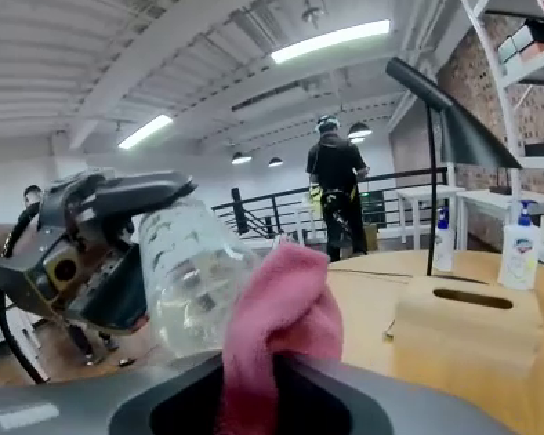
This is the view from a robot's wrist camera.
> Tell me the distance from the viewpoint to pixel x=409, y=373. Answer in cm. Reply in plain English.
21.8 cm.
> Give the depth of pixel x=341, y=73 relative to the camera. Answer in cm. Reply in plain English.
328.5 cm, roughly.
> Work out how far pixel x=298, y=293 is from the camera's viewpoint. Answer in cm. Reply in plain English.
That's 9.2 cm.
> Nearer to camera: pixel x=78, y=285, or pixel x=188, y=145? Reply in plain English.
That would be pixel x=78, y=285.
> Pixel x=421, y=281 — depth? Answer in cm. Reply in plain English.
The camera is 31.4 cm from pixel x=421, y=281.
> Tell me the distance between the camera and pixel x=80, y=166. Answer in cm. Reply in plain English.
Pixel x=80, y=166 sits about 308.5 cm away.
